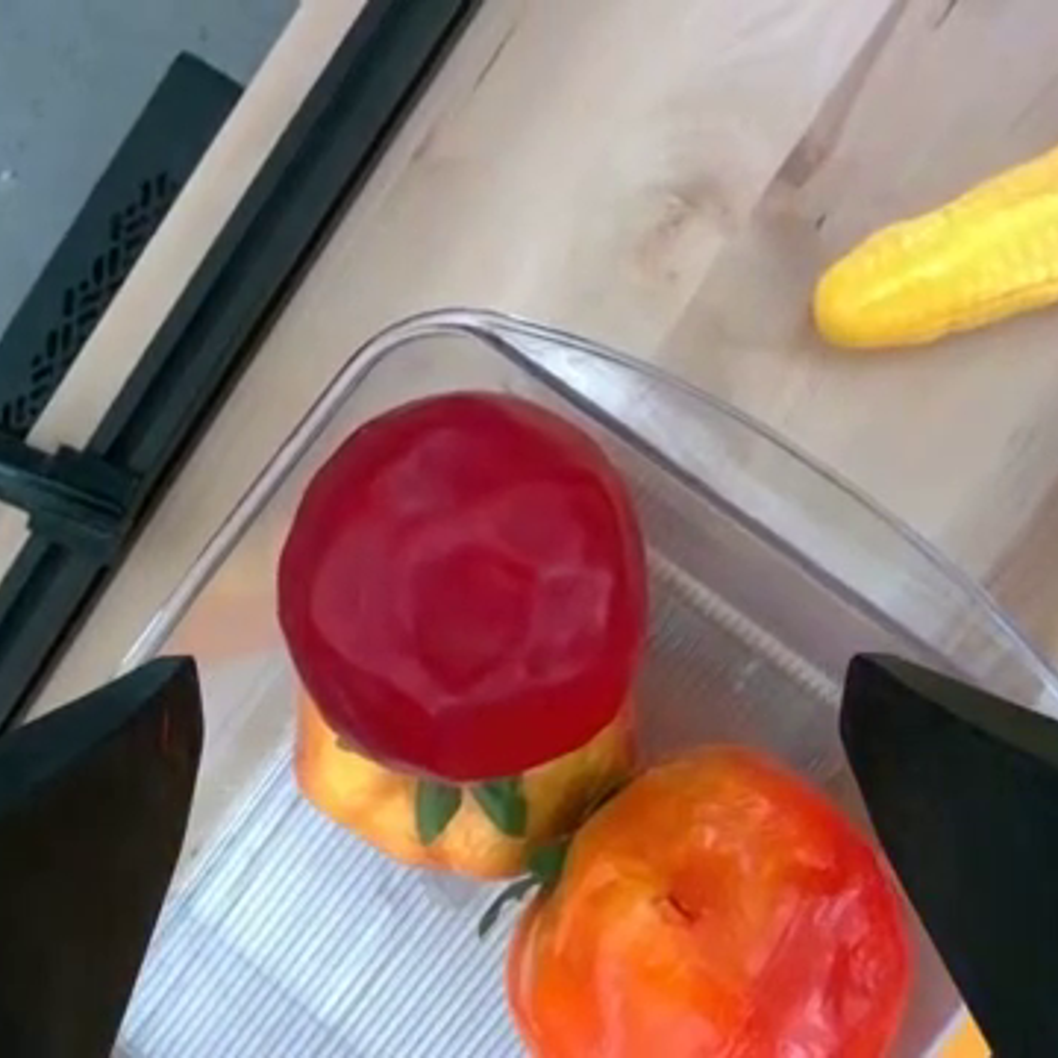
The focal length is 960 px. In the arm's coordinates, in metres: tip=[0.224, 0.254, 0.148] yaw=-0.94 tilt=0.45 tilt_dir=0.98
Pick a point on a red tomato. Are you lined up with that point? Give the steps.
Red tomato: at (462, 577)
Where the gripper would land: (543, 679)
Offset right in the picture ≈ -0.012 m
Offset up in the picture ≈ 0.015 m
Picture right, in the arm's axes = (cos(yaw), sin(yaw)) = (cos(-0.94), sin(-0.94)) = (0.590, -0.808)
Picture up, in the arm's axes = (-sin(yaw), cos(yaw)) = (0.808, 0.590)
Move = offset right * picture right + offset up * picture up = -0.012 * (0.590, -0.808) + 0.015 * (0.808, 0.590) = (0.005, 0.019) m
Goal = tip + move = (0.224, 0.254) + (0.005, 0.019) = (0.229, 0.273) m
Length of the move = sqrt(0.005^2 + 0.019^2) = 0.01965 m
Lined up (within 0.02 m)? 0.01965 < 0.02, so yes
